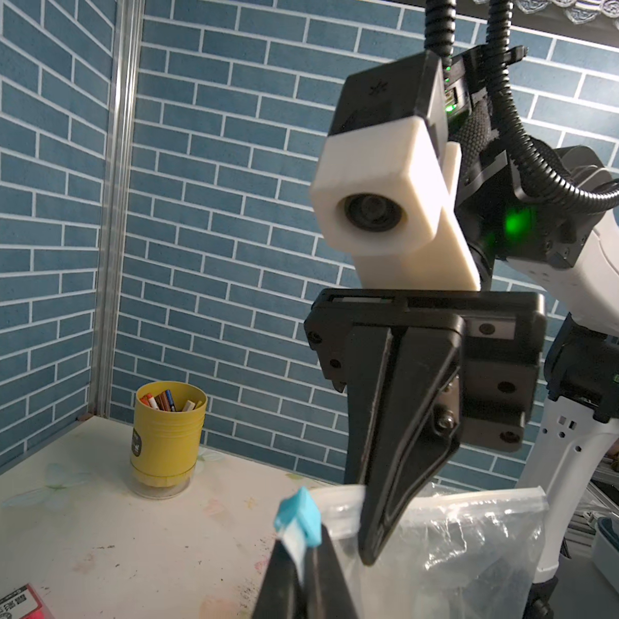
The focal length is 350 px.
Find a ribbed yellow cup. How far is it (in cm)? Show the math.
Pixel: (165, 433)
Opposite edges: (133, 431), (199, 438)
Size in the image = sqrt((199 - 133)^2 + (438 - 431)^2) = 66 px
Real size: about 10.1 cm
Depth = focal length * real size / size in the image = 350 * 10.1 / 66 = 53.6 cm
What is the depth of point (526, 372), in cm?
13.7
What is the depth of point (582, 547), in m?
0.695
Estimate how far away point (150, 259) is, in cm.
71.4
